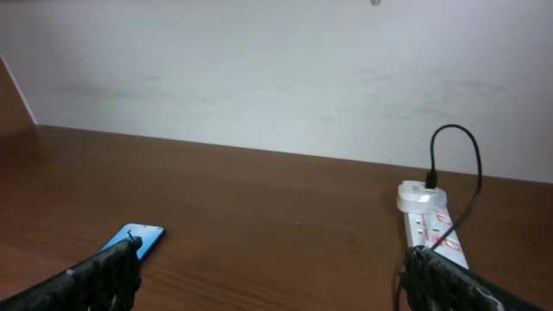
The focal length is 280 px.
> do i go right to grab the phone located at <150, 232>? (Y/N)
N.
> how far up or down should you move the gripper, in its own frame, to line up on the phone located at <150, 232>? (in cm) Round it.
It's 23 cm down.
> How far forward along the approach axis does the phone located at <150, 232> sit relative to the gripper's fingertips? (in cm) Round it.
The phone located at <150, 232> is 28 cm ahead.
